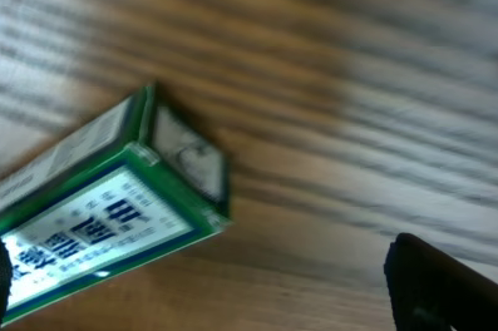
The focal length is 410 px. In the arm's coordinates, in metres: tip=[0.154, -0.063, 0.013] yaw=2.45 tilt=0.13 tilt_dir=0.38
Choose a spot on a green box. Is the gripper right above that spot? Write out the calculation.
Green box: at (117, 198)
Where the gripper would land: (197, 252)
Offset right in the image ≈ -0.017 m
Offset up in the image ≈ 0.016 m
Image right, in the arm's axes = (cos(yaw), sin(yaw)) = (cos(2.45), sin(2.45)) = (-0.770, 0.638)
Image up, in the arm's axes = (-sin(yaw), cos(yaw)) = (-0.638, -0.770)
Move = offset right × image right + offset up × image up = -0.017 × (-0.770, 0.638) + 0.016 × (-0.638, -0.770) = (0.003, -0.023) m
Goal = tip + move = (0.154, -0.063) + (0.003, -0.023) = (0.157, -0.086) m
Length of the move = √(0.003² + (-0.023)²) = 0.023 m
Lined up (within 0.02 m)? 0.023 ≥ 0.02, so no
